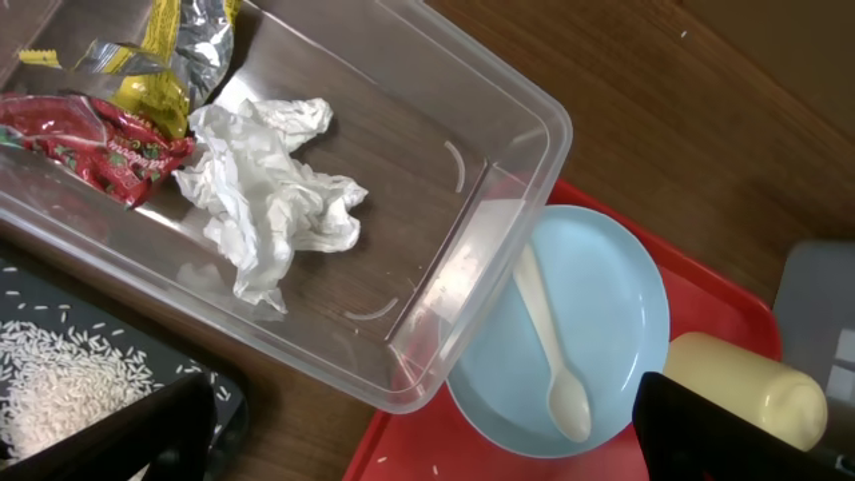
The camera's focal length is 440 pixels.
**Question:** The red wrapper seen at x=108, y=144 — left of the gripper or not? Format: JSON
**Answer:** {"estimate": true}

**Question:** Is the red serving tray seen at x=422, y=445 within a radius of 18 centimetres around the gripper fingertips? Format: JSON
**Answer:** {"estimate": false}

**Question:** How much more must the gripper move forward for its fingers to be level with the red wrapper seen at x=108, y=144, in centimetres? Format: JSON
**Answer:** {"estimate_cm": 18.6}

